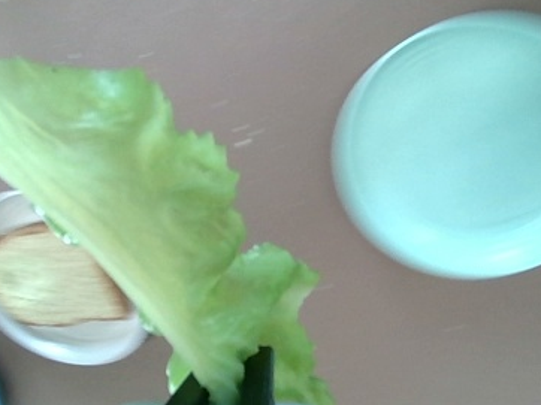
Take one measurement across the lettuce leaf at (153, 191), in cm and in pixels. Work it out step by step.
Physical size ≈ 4.1 cm
Opposite edges: (87, 251), (213, 137)
Apparent size = √((213 − 87)² + (251 − 137)²) = 170 px
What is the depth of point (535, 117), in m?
0.411
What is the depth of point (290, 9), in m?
0.432
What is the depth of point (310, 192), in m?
0.486
